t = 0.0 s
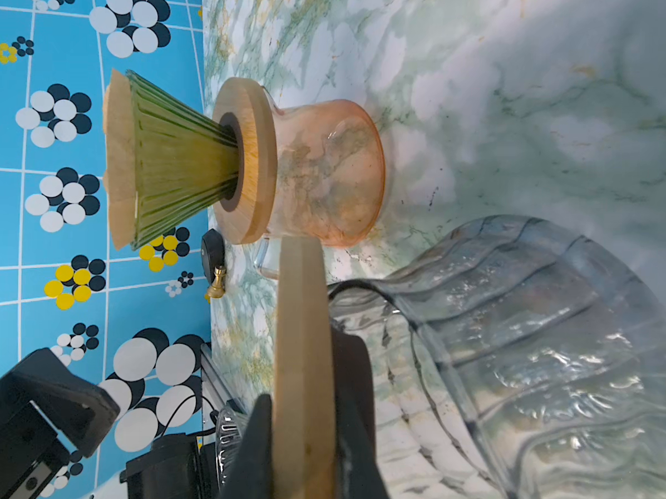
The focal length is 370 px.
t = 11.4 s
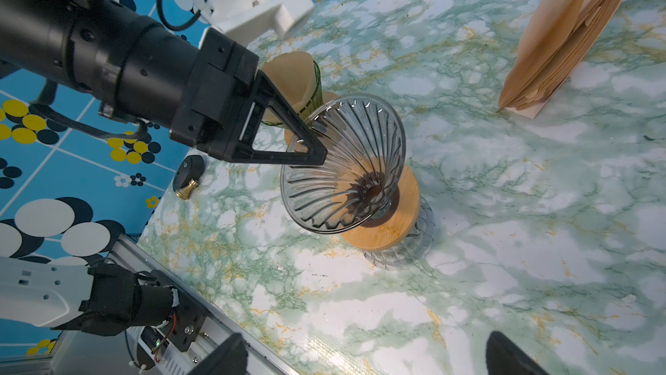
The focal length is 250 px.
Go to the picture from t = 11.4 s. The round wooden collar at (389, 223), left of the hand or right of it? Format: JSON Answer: {"estimate": "right"}
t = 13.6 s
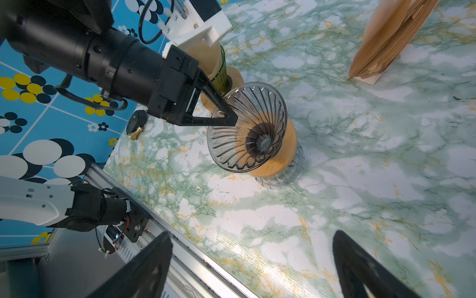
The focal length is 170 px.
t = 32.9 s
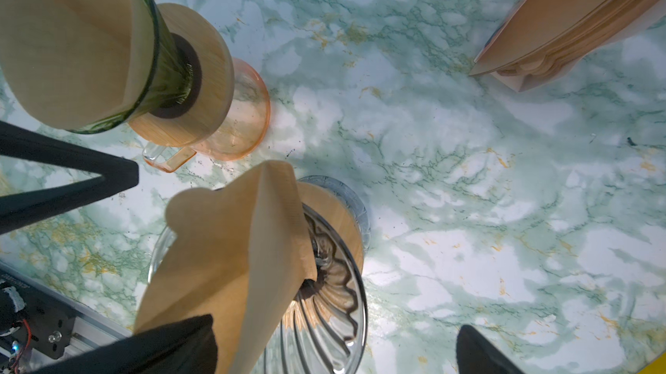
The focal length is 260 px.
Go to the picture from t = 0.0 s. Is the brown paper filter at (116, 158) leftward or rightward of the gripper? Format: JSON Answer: {"estimate": "left"}
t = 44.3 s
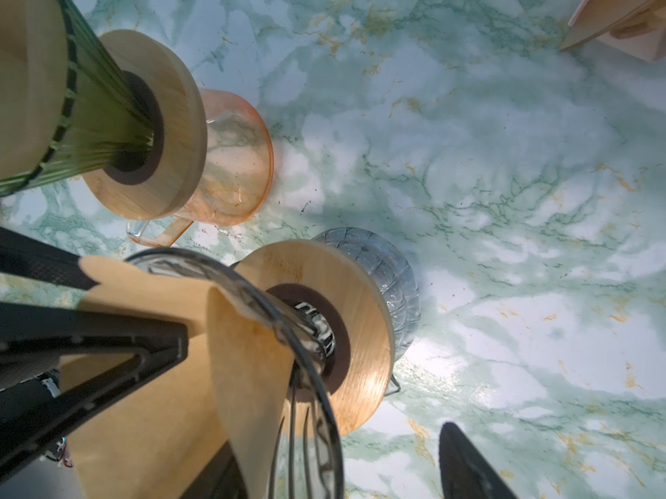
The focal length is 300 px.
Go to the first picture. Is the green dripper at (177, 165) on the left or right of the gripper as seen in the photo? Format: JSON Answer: {"estimate": "left"}
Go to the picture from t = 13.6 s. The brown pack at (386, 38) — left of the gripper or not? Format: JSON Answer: {"estimate": false}
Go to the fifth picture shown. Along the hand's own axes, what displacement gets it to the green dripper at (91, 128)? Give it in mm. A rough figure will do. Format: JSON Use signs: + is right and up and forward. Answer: {"right_mm": -108, "up_mm": 78, "forward_mm": 81}
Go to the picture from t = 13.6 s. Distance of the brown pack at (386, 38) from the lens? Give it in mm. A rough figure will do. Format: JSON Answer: {"estimate_mm": 268}
